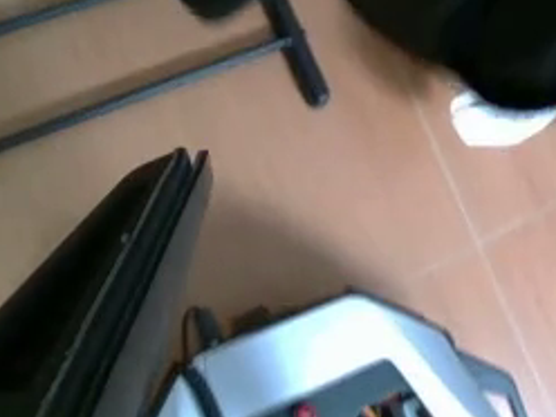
How far off is the surface at [245, 52] from whoever took this picture? A rough figure will do.
4 ft
What's the z-distance of the surface at [467, 319] from the camera? A rough figure will do.
4 ft
Is the surface at [483, 391] further away from the camera than the surface at [314, 276]?
No
I'm wondering how far the surface at [258, 84] is from the surface at [467, 319]. A rough figure will do.
2 ft
How far into the scene is the surface at [258, 84], counting from the camera? A rough figure will do.
4 ft
